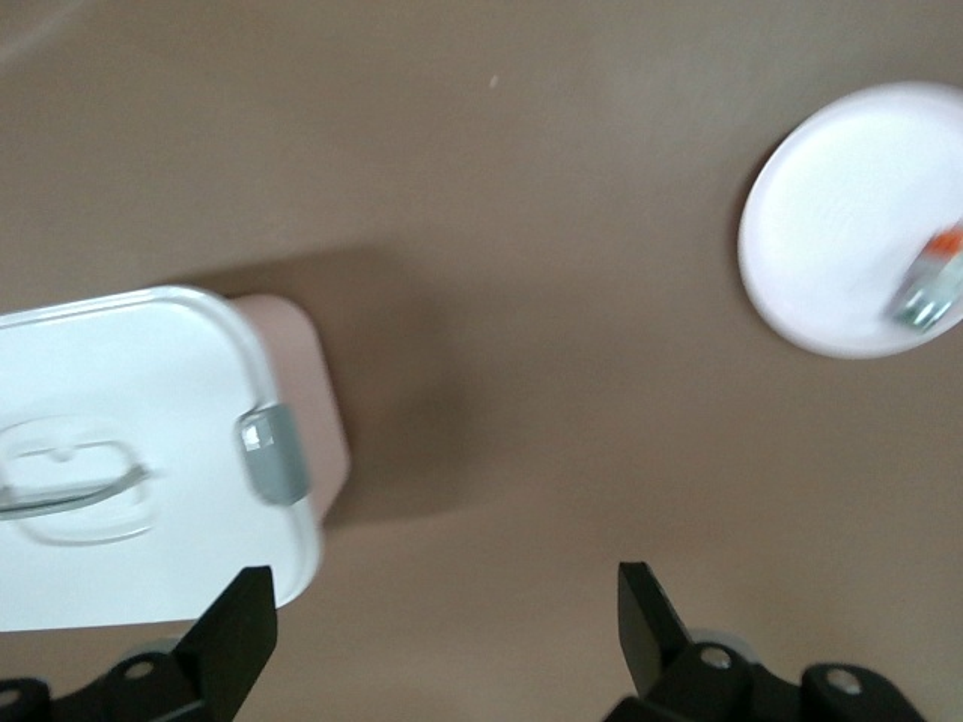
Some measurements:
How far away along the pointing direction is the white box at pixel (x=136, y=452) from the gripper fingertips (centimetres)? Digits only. 22.8
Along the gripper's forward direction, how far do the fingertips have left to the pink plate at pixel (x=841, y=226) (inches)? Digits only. 11.1
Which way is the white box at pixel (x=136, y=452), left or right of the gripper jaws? left
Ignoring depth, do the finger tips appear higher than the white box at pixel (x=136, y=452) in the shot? no
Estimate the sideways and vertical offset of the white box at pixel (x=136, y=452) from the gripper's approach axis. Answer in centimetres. 22.3 to the left and 2.7 down
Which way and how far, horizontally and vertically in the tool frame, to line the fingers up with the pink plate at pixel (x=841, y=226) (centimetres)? 28.0 to the right and 13.0 up
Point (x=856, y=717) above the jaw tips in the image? no
